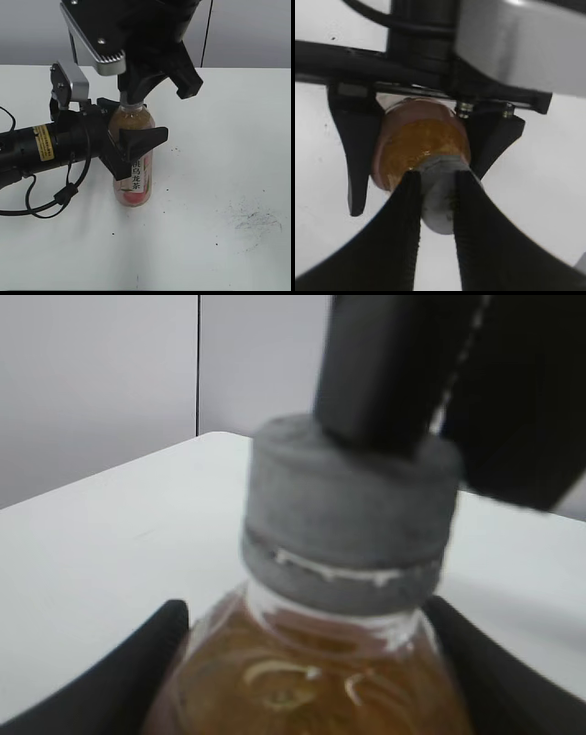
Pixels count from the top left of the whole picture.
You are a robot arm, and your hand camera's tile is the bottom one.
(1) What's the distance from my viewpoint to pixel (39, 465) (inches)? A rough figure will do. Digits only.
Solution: 22
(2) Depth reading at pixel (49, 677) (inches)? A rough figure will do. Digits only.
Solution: 11
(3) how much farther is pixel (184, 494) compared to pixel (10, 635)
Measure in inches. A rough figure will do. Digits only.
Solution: 9
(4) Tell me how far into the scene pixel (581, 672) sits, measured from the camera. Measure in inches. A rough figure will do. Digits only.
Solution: 13
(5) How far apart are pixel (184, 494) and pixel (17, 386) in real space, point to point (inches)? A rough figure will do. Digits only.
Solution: 9
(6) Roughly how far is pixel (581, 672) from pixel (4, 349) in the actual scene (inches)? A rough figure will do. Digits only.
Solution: 24
